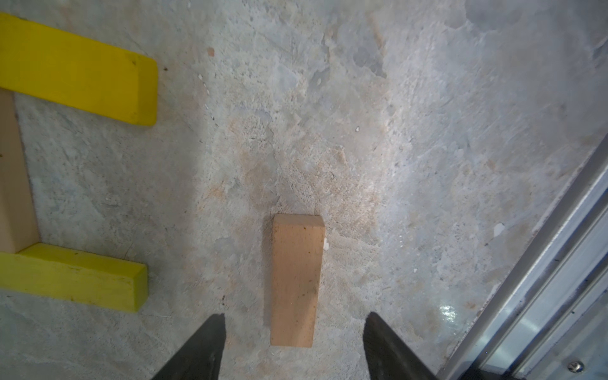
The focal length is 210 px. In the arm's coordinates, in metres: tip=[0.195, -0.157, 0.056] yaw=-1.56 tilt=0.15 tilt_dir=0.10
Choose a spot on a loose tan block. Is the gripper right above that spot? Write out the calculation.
Loose tan block: at (296, 279)
Going straight down, the gripper lands at: (296, 271)
Error right in the picture ≈ 0.000 m
Error up in the picture ≈ -0.005 m
Picture right, in the arm's axes = (cos(yaw), sin(yaw)) = (cos(-1.56), sin(-1.56)) = (0.011, -1.000)
Picture up, in the arm's axes = (-sin(yaw), cos(yaw)) = (1.000, 0.011)
Move = error right * picture right + error up * picture up = 0.000 * (0.011, -1.000) + (-0.005) * (1.000, 0.011) = (-0.005, 0.000) m
Goal = tip + move = (0.195, -0.157) + (-0.005, 0.000) = (0.190, -0.157) m
Length of the move = sqrt((-0.005)^2 + 0.000^2) = 0.005 m
Lined up (within 0.02 m)? 0.005 < 0.02, so yes
